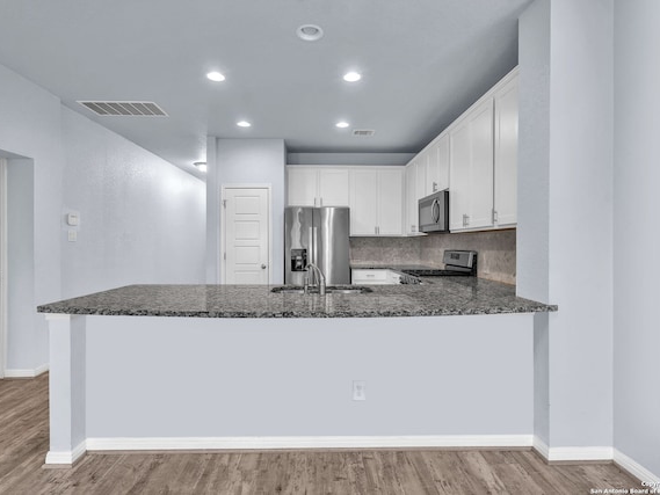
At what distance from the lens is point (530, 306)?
2179mm

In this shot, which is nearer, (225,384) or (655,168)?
(655,168)

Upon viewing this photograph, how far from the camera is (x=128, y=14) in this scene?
242cm

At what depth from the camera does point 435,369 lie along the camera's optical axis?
2406mm

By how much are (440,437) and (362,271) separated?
291 centimetres

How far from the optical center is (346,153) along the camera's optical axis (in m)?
5.88

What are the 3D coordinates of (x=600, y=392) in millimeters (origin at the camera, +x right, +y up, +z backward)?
(1438, -773, -2261)

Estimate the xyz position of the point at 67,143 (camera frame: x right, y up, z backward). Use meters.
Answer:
(-2.63, 1.05, -4.10)

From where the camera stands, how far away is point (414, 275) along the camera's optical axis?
13.8 ft

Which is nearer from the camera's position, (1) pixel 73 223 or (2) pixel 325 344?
(2) pixel 325 344

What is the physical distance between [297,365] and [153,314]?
0.85 meters

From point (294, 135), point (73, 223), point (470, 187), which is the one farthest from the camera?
point (294, 135)

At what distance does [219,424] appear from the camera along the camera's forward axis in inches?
92.7

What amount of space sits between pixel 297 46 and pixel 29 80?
238 centimetres

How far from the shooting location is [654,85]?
6.44 ft

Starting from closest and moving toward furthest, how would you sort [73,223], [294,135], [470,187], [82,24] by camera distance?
1. [82,24]
2. [470,187]
3. [73,223]
4. [294,135]

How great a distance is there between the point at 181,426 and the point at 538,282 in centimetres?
215

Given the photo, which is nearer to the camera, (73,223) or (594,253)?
(594,253)

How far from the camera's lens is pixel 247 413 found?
2.36m

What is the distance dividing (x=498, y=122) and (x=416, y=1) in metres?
0.95

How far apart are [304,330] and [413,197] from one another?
317 cm

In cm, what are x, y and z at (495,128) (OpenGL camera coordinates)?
(112, 81, -284)

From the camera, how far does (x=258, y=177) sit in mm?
5122
